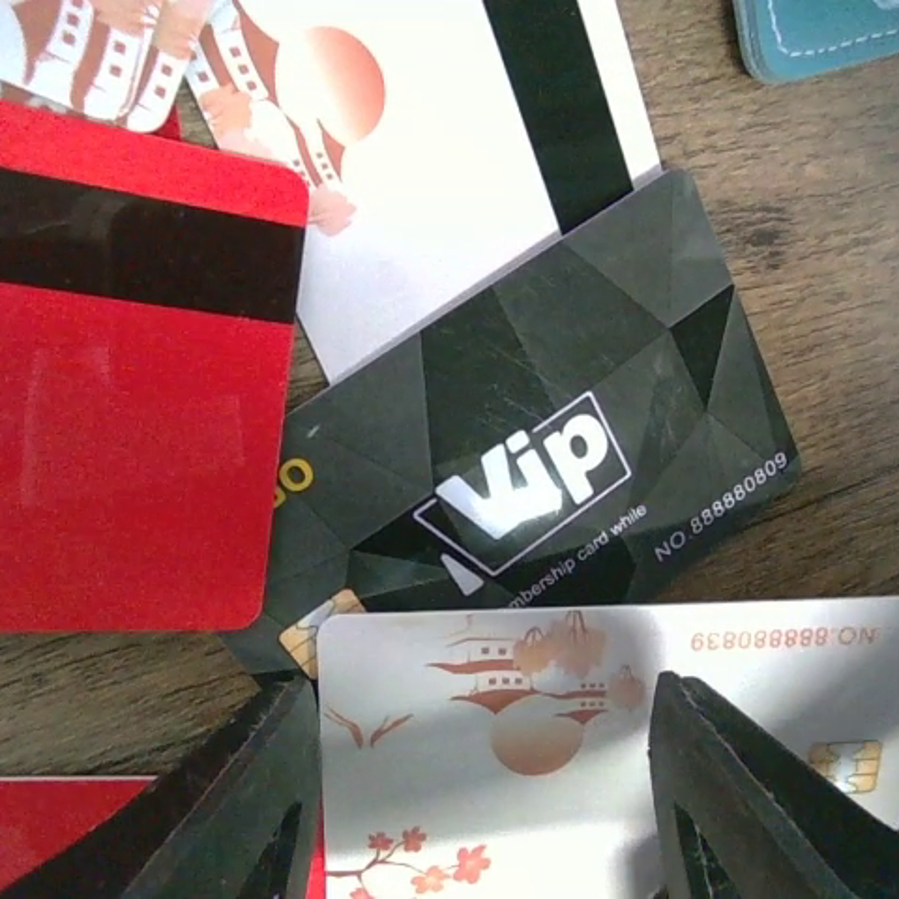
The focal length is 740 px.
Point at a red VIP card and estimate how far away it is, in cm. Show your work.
Position in the image: (88, 281)
Endpoints: (45, 630), (99, 125)
Size in the image = √((99 − 45)² + (630 − 125)²) = 508 px
Physical size ≈ 5.3 cm
Distance = focal length × physical size ÷ size in the image = 740 × 5.3 ÷ 508 = 7.7 cm
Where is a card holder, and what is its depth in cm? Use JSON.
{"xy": [793, 42], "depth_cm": 9.9}
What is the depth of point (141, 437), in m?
0.079
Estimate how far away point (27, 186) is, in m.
0.071
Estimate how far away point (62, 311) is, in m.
0.074
